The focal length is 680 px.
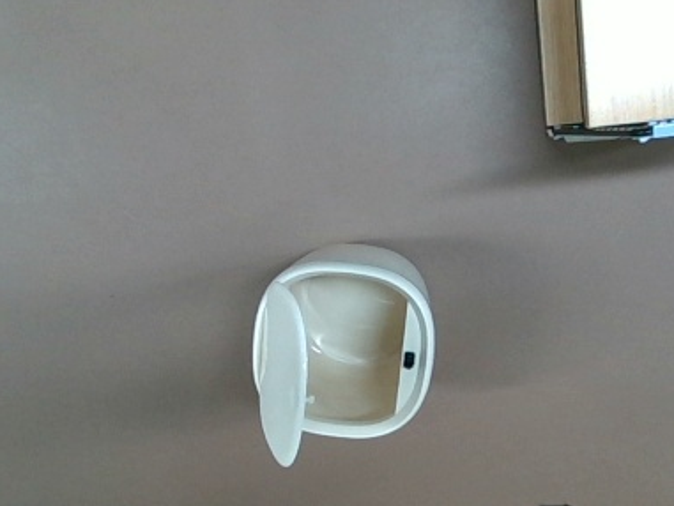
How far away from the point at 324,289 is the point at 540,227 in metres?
0.198

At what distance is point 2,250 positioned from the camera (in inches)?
26.18

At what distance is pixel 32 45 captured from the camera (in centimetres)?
62.4

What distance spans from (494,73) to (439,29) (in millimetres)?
60

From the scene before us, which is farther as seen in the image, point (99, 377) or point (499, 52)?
point (99, 377)

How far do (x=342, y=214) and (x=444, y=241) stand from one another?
0.095 meters

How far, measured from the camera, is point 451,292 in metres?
0.614

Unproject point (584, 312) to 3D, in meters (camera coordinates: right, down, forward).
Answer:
(0.225, 0.054, 0.602)

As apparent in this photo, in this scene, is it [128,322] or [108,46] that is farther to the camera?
[128,322]

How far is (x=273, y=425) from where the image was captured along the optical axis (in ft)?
1.697

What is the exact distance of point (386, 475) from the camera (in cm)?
65.7

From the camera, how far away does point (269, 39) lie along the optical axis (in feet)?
1.953

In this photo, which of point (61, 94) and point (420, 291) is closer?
point (420, 291)

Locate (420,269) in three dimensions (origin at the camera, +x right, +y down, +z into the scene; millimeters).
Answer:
(76, 15, 614)

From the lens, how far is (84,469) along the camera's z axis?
2.291 ft

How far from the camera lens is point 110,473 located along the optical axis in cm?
69.5

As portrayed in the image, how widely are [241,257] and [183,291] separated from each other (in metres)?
0.066

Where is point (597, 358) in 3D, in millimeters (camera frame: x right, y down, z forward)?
(239, 97, 608)

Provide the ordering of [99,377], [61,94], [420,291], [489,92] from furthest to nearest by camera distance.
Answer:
1. [99,377]
2. [61,94]
3. [489,92]
4. [420,291]

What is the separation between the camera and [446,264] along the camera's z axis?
0.610 metres

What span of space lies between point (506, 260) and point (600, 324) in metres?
0.105

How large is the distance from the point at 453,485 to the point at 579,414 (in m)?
0.139

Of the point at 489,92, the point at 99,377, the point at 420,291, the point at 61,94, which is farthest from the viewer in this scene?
the point at 99,377
